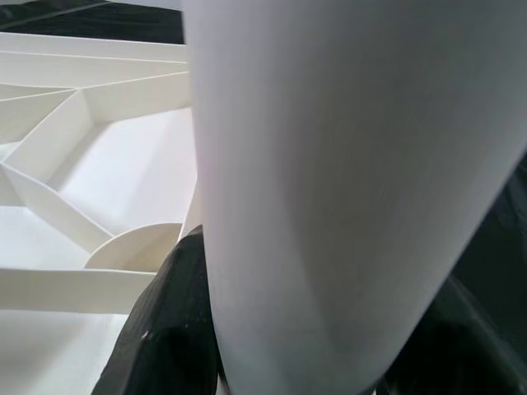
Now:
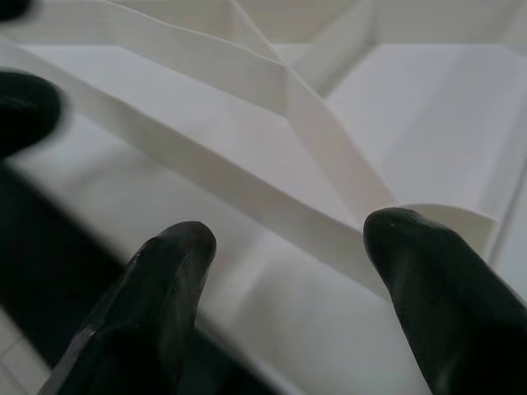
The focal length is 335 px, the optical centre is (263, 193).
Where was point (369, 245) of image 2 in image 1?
on the gripper
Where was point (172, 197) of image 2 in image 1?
out of view
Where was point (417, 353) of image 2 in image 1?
on the gripper
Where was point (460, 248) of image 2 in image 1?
on the gripper
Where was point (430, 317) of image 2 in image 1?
on the gripper
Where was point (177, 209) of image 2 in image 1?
out of view
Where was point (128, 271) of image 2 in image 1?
on the gripper
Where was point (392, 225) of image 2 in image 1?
on the gripper
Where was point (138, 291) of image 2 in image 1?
on the gripper
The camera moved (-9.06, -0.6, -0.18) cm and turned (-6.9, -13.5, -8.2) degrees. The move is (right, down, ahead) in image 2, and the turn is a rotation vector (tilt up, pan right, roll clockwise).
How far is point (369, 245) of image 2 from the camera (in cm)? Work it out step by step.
Match in image 1: it moves with the camera, so can't triangulate
Depth ~ 10.0 cm
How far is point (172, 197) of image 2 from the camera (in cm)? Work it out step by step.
Match in image 1: out of view, so can't triangulate
Depth ~ 19.6 cm
